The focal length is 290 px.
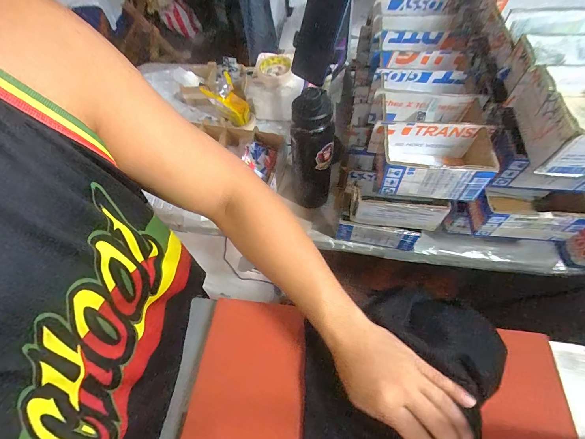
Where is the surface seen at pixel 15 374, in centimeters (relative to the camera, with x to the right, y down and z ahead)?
(-15.7, 8.8, 16.3)

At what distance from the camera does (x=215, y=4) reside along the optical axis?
228.8cm

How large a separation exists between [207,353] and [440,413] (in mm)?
293

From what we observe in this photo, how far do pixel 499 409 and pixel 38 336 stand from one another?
469 mm

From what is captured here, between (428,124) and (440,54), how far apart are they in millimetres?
213

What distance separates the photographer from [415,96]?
1.594 feet

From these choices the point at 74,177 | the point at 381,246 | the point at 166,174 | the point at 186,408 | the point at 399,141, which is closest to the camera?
the point at 74,177

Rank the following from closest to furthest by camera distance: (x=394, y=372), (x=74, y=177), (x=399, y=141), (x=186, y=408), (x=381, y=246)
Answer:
1. (x=74, y=177)
2. (x=394, y=372)
3. (x=186, y=408)
4. (x=399, y=141)
5. (x=381, y=246)

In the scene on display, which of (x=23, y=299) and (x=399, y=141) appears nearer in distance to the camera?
(x=23, y=299)

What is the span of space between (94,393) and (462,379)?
0.367 metres

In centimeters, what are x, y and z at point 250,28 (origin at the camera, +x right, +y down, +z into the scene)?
(-23.5, -105.5, 158.9)

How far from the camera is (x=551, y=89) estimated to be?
14.24 inches

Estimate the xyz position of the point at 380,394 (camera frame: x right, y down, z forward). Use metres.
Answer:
(0.089, 0.176, 0.290)

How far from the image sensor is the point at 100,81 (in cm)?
20.0

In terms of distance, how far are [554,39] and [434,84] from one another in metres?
0.165

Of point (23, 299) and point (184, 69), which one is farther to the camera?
point (184, 69)

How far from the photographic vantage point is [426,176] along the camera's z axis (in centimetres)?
41.8

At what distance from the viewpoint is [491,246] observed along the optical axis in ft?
1.919

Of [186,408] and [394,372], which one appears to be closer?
[394,372]

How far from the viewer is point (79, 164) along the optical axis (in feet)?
0.602

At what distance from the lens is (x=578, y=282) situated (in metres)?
0.572

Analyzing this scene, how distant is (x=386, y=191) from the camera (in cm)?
45.9

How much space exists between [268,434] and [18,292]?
0.315 meters
